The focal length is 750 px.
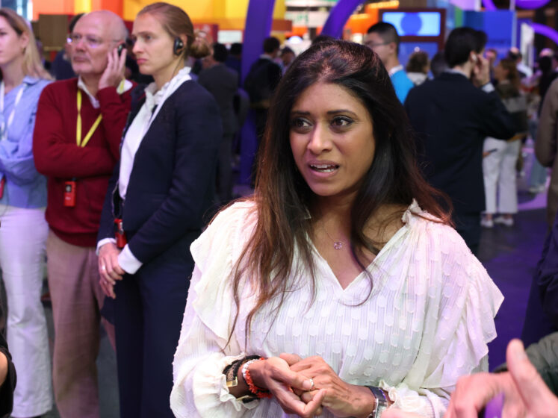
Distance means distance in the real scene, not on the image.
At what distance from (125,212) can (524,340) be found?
67.9 inches

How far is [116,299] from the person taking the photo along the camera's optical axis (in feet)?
11.3

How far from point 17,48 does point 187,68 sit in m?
1.25

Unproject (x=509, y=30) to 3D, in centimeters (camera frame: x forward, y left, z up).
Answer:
(1483, -463, 359)

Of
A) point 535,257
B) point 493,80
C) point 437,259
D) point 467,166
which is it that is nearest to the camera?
point 437,259

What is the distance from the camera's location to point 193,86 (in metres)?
3.29

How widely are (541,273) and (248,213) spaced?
0.90 metres

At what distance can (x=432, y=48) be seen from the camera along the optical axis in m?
11.7

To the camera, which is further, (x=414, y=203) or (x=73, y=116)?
(x=73, y=116)

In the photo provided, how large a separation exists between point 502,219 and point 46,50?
5794 mm

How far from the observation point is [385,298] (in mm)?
1933

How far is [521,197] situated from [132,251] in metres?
8.57

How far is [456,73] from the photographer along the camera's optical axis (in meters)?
4.98

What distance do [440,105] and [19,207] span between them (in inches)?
104

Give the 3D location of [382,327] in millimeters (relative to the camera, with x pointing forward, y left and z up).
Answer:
(1902, -263, -303)

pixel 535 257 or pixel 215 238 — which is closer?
pixel 215 238

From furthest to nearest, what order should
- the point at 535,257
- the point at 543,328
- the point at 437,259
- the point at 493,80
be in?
the point at 493,80, the point at 535,257, the point at 543,328, the point at 437,259

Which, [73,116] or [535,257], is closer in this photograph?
[73,116]

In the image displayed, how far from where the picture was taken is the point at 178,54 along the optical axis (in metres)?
3.38

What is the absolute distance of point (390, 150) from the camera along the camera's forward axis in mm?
2133

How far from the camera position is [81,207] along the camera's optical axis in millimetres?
3654

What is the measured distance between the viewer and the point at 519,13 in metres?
36.8

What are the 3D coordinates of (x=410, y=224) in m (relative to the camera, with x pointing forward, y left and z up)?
(2.04, -0.36, -0.04)
